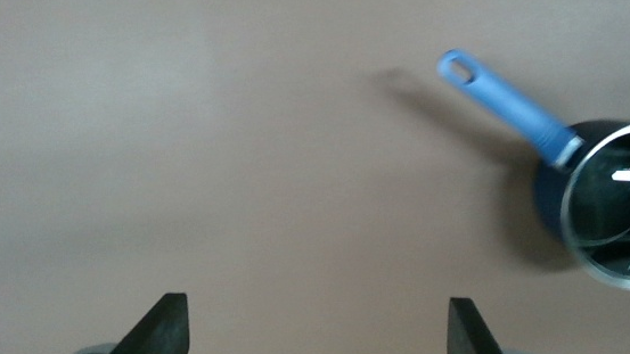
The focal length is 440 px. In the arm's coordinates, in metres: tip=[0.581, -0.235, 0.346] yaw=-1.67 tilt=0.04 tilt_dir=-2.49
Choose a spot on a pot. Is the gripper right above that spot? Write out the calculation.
Pot: pixel (620, 187)
Where the gripper would land: (328, 172)
Gap right in the picture ≈ 0.307 m
Gap up in the picture ≈ -0.015 m
Picture right, in the arm's axes = (cos(yaw), sin(yaw)) = (cos(-1.67), sin(-1.67)) = (-0.099, -0.995)
Picture up, in the arm's axes = (-sin(yaw), cos(yaw)) = (0.995, -0.099)
Move = gap right × picture right + gap up × picture up = 0.307 × (-0.099, -0.995) + (-0.015) × (0.995, -0.099) = (-0.045, -0.304) m
New position = tip + move = (0.581, -0.235) + (-0.045, -0.304) = (0.536, -0.539) m
Length of the move = √((-0.045)² + (-0.304)²) = 0.307 m
Lined up (within 0.02 m)? 0.307 ≥ 0.02, so no
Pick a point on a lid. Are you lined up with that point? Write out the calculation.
Lid: pixel (602, 217)
Where the gripper would land: (328, 172)
Gap right in the picture ≈ 0.296 m
Gap up in the picture ≈ -0.050 m
Picture right, in the arm's axes = (cos(yaw), sin(yaw)) = (cos(-1.67), sin(-1.67)) = (-0.099, -0.995)
Picture up, in the arm's axes = (-sin(yaw), cos(yaw)) = (0.995, -0.099)
Move = gap right × picture right + gap up × picture up = 0.296 × (-0.099, -0.995) + (-0.050) × (0.995, -0.099) = (-0.079, -0.290) m
New position = tip + move = (0.581, -0.235) + (-0.079, -0.290) = (0.502, -0.525) m
Length of the move = √((-0.079)² + (-0.290)²) = 0.301 m
Lined up (within 0.02 m)? 0.301 ≥ 0.02, so no
